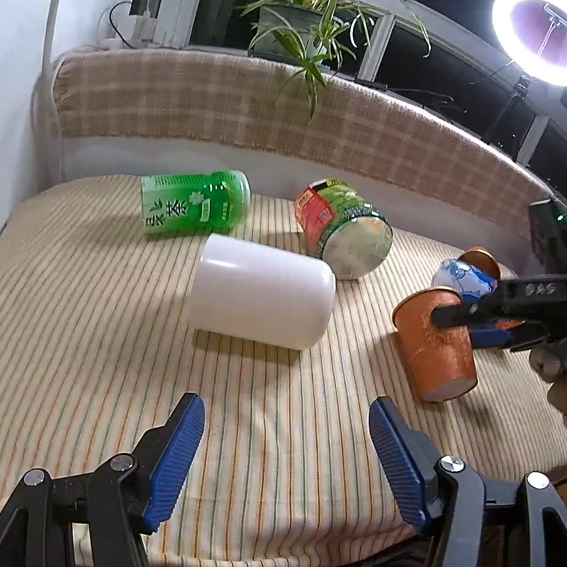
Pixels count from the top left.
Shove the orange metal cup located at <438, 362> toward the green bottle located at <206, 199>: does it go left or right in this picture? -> Left
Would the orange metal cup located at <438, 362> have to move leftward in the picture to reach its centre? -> Yes
